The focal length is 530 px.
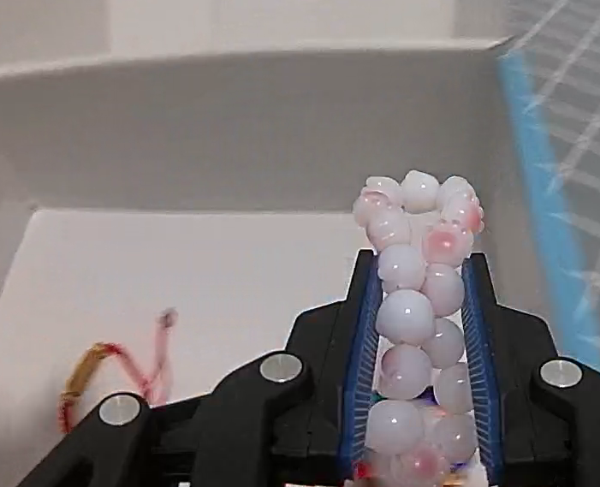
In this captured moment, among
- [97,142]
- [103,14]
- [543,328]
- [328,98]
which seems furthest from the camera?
[103,14]

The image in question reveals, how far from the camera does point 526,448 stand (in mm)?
63

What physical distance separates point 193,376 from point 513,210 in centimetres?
18.9

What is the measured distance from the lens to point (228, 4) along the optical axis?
0.45 meters

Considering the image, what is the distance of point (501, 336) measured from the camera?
8.5 cm

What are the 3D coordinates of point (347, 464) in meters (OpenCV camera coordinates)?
(0.005, 0.031, 0.069)

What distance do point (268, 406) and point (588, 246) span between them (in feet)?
0.90

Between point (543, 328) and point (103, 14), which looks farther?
point (103, 14)

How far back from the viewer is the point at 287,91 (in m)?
0.26

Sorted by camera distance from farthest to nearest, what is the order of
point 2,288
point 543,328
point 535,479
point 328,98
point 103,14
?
point 103,14
point 2,288
point 328,98
point 543,328
point 535,479

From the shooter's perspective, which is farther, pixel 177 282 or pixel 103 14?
pixel 103 14

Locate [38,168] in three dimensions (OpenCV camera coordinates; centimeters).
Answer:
(-18.6, -4.2, 33.6)

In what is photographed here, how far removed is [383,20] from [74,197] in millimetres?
298

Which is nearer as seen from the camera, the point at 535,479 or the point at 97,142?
the point at 535,479

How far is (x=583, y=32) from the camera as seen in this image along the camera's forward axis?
1.406 ft

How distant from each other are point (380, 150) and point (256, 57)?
86 mm

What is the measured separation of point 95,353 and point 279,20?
32.4 cm

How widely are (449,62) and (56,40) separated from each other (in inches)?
13.32

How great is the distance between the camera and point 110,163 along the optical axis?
32.1 centimetres

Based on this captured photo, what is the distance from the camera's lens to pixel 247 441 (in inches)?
2.67

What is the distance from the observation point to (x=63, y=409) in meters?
0.28

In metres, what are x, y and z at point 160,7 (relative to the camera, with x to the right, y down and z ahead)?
(-0.145, -0.217, 0.464)

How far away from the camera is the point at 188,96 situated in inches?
10.56
